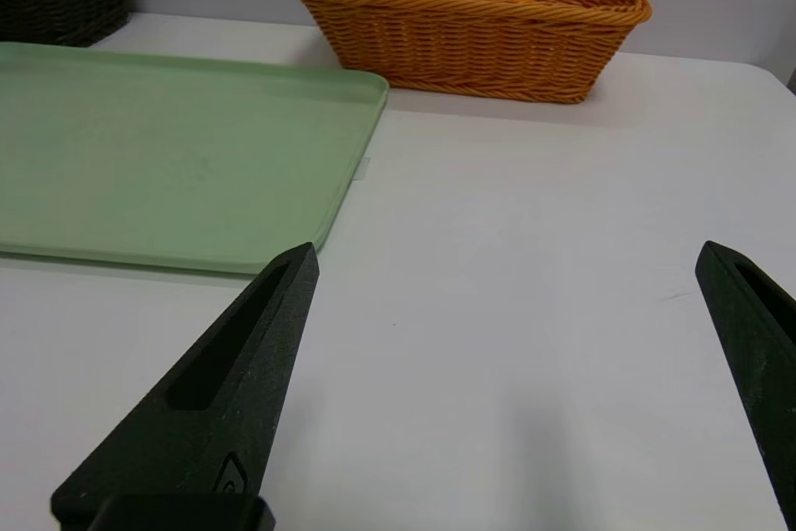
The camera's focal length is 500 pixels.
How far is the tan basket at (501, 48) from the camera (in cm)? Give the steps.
Physical size ≈ 23.8 cm
Edge pixels: (335, 51), (615, 51)
Apparent size = 615 − 335 = 280 px
Depth = focal length × physical size ÷ apparent size = 500 × 23.8 ÷ 280 = 42.5 cm
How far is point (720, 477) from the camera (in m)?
0.20
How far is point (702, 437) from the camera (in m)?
0.21
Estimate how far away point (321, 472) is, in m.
0.19
